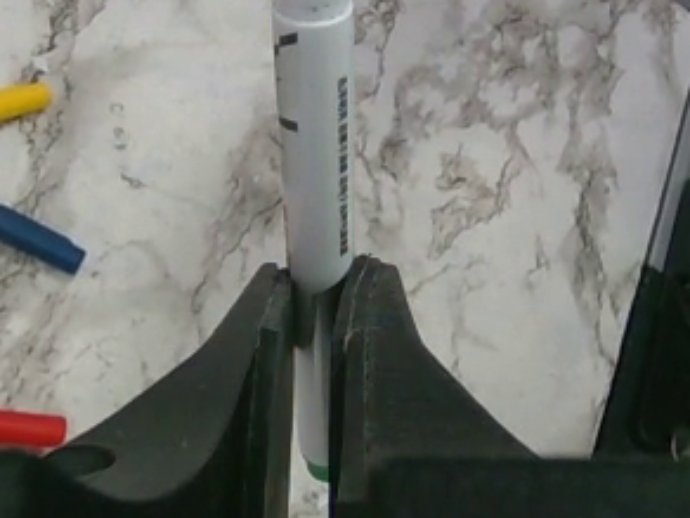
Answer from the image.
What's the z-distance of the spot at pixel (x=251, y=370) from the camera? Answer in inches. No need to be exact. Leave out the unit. 4
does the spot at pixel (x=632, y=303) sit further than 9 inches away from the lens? Yes.
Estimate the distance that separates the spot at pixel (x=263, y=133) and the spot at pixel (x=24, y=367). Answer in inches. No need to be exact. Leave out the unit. 6
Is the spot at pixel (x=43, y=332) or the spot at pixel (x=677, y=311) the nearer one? spot at pixel (x=43, y=332)
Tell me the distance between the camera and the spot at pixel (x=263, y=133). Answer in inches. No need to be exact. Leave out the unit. 17
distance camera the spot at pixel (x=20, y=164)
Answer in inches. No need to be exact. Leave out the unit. 15
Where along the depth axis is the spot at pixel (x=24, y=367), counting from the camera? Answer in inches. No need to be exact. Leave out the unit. 13
